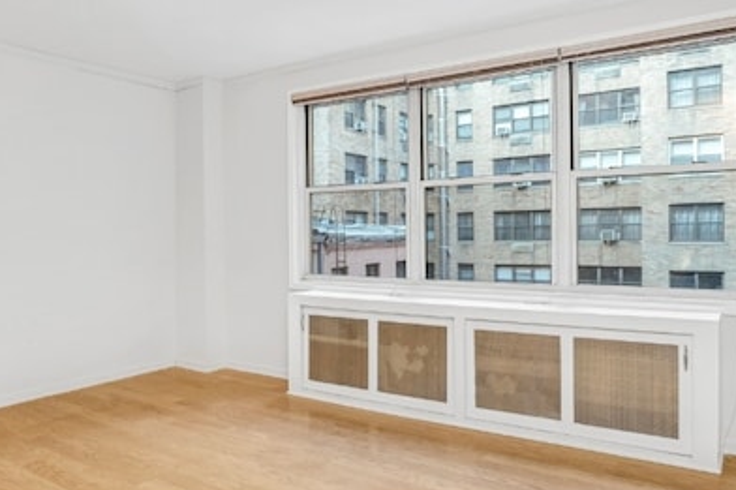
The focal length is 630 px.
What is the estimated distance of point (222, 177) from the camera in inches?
219

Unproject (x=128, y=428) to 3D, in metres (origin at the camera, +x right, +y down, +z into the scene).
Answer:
(-1.53, 1.17, 3.91)

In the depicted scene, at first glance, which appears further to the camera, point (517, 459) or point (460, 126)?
point (460, 126)

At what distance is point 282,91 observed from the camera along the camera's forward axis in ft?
17.2

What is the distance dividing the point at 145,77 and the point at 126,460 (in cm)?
334

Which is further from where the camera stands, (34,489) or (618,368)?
(618,368)

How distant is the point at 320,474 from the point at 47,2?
3085 mm

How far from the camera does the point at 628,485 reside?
3.16m

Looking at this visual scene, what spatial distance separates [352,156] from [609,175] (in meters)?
2.00

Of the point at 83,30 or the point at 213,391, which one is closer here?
the point at 83,30

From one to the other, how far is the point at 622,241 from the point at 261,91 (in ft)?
10.2

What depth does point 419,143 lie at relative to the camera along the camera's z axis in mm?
4677

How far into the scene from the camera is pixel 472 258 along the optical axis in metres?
4.50

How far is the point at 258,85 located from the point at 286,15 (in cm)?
149

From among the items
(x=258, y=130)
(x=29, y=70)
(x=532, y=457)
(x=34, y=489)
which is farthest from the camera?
(x=258, y=130)

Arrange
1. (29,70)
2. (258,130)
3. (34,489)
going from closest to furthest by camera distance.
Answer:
(34,489) → (29,70) → (258,130)

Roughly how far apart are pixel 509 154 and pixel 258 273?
7.72 ft

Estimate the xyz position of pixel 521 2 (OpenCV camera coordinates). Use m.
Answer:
(0.91, -1.46, 3.82)

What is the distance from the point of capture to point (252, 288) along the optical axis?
5.42 meters

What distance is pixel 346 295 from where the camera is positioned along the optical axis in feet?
15.3

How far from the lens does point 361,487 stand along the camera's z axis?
3.08m

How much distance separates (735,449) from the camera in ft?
11.7

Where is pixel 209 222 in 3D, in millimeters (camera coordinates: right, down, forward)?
(-1405, -200, 5432)
